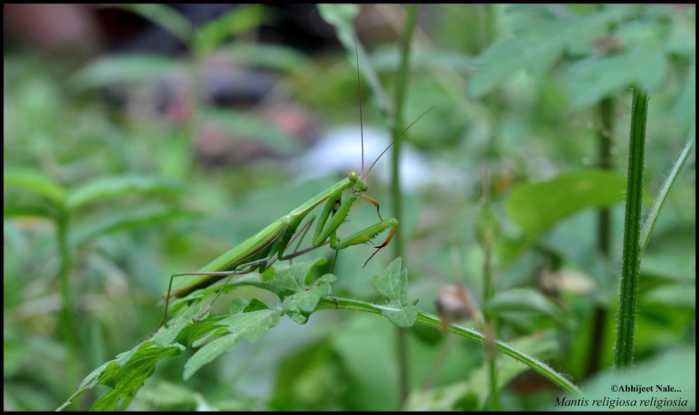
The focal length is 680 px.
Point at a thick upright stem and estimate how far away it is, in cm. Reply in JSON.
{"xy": [602, 229], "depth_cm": 23.1}
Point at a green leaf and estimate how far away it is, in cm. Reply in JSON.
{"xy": [540, 45], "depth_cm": 18.0}
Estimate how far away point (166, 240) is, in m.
0.306
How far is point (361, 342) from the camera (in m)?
0.236
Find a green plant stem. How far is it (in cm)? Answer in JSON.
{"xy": [396, 178], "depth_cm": 19.8}
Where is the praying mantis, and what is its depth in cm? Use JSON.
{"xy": [287, 231], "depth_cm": 18.7}
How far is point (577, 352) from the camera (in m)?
0.229
